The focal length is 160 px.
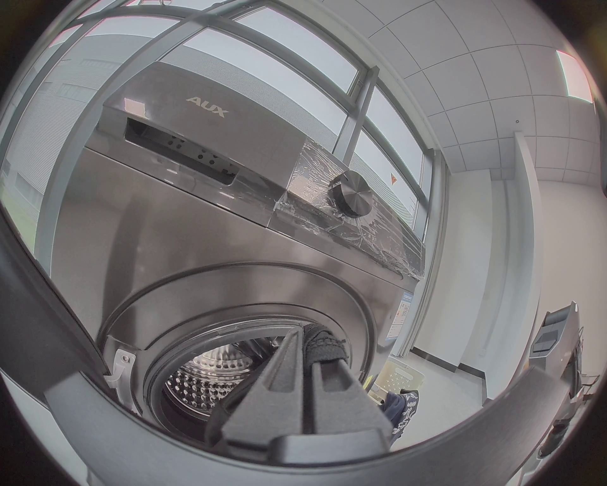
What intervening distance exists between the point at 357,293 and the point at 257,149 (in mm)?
219

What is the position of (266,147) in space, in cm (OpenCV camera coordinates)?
(-3.6, -9.1, 14.1)

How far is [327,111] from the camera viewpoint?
3.554ft

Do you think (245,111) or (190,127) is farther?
(245,111)

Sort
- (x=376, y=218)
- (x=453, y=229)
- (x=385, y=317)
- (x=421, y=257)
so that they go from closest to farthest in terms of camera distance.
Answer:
(x=376, y=218) → (x=385, y=317) → (x=421, y=257) → (x=453, y=229)

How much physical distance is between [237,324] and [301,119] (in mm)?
1282

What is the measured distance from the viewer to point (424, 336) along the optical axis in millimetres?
1685

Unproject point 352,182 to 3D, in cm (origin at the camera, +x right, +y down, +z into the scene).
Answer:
(5.9, -7.2, 18.5)

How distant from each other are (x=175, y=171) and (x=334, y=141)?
4.358 feet

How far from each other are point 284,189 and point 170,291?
0.14 meters

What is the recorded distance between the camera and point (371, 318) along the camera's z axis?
0.832ft

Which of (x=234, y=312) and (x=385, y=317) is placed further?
(x=385, y=317)

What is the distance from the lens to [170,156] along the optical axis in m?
0.11

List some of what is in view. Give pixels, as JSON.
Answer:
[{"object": "black cloth", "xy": [322, 345]}]

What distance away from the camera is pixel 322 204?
172 mm

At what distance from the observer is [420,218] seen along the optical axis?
1837mm

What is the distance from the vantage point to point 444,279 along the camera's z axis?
1.75 meters

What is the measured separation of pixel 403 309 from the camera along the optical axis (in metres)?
0.31
